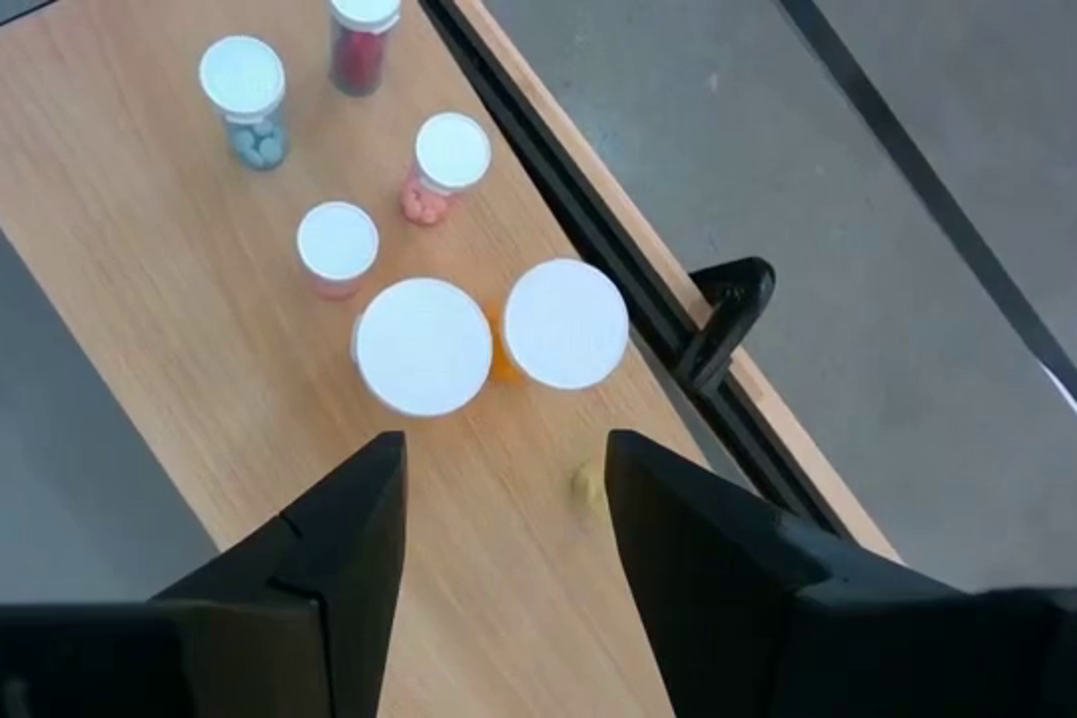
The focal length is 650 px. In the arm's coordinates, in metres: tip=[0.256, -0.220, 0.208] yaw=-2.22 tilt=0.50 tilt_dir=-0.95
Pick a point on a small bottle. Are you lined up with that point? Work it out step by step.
Small bottle: pixel (240, 66)
Going straight down, the gripper lands at: (421, 446)
Error right in the image ≈ -0.067 m
Error up in the image ≈ 0.122 m
Image right, in the arm's axes = (cos(yaw), sin(yaw)) = (cos(-2.22), sin(-2.22)) = (-0.605, -0.797)
Image up, in the arm's axes = (-sin(yaw), cos(yaw)) = (0.797, -0.605)
Move = error right × image right + error up × image up = -0.067 × (-0.605, -0.797) + 0.122 × (0.797, -0.605) = (0.138, -0.020) m
Goal = tip + move = (0.256, -0.220) + (0.138, -0.020) = (0.394, -0.240) m
Length of the move = √(0.138² + (-0.020)²) = 0.139 m
Lined up (within 0.02 m)? 0.139 ≥ 0.02, so no
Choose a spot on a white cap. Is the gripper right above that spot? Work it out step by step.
White cap: pixel (421, 336)
Going straight down, the gripper lands at: (421, 446)
Error right in the image ≈ -0.007 m
Error up in the image ≈ 0.036 m
Image right, in the arm's axes = (cos(yaw), sin(yaw)) = (cos(-2.22), sin(-2.22)) = (-0.605, -0.797)
Image up, in the arm's axes = (-sin(yaw), cos(yaw)) = (0.797, -0.605)
Move = error right × image right + error up × image up = -0.007 × (-0.605, -0.797) + 0.036 × (0.797, -0.605) = (0.033, -0.016) m
Goal = tip + move = (0.256, -0.220) + (0.033, -0.016) = (0.289, -0.236) m
Length of the move = √(0.033² + (-0.016)²) = 0.037 m
Lined up (within 0.02 m)? 0.037 ≥ 0.02, so no
